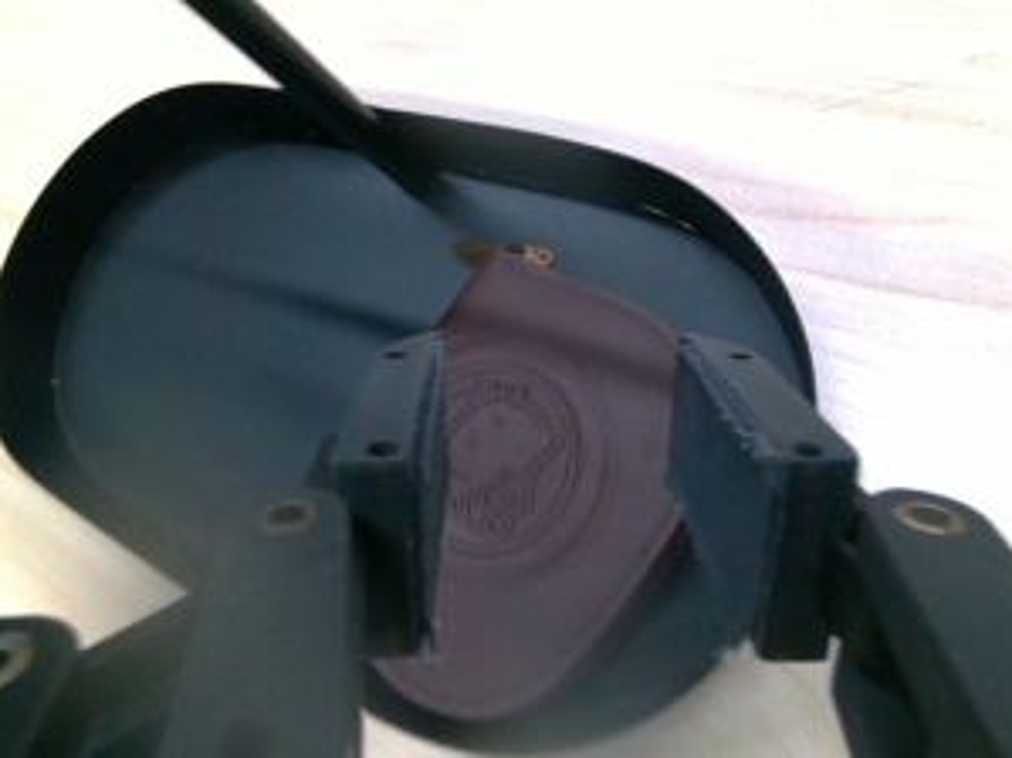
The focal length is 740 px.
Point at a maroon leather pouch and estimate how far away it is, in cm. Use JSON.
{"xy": [543, 455], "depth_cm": 17.6}
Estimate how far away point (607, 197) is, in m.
0.217
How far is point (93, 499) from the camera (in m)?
0.252
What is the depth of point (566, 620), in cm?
16.3
